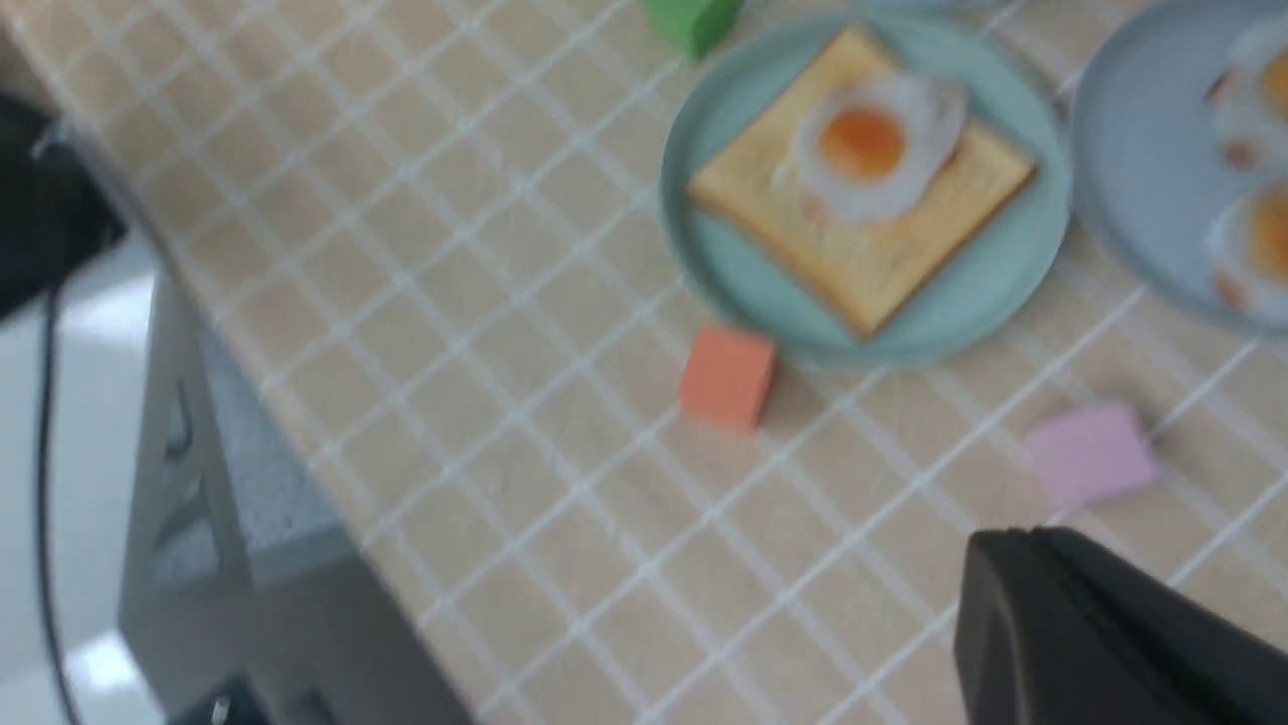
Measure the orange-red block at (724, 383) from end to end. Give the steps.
True size ≈ 4.0 cm
Edge pixels: (713, 420), (740, 332)
Size in pixels = √((740 - 713)² + (420 - 332)²) = 92 px
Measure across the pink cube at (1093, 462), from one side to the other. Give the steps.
True size ≈ 3.6 cm
Edge pixels: (1076, 411), (1105, 498)
Size in pixels = √((1105 - 1076)² + (498 - 411)²) = 92 px
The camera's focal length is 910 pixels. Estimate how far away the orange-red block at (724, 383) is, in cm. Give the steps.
Depth = focal length · true size / size in pixels = 910 · 4.0 / 92 = 39.6 cm
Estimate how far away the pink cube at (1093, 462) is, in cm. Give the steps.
Depth = focal length · true size / size in pixels = 910 · 3.6 / 92 = 35.6 cm
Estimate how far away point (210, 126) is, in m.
0.496
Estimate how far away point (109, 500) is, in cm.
49.2
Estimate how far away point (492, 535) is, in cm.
41.7
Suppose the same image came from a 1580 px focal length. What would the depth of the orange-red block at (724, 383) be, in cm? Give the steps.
Depth = focal length · true size / size in pixels = 1580 · 4.0 / 92 = 68.7 cm
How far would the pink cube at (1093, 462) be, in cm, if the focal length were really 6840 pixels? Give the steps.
Depth = focal length · true size / size in pixels = 6840 · 3.6 / 92 = 267.7 cm
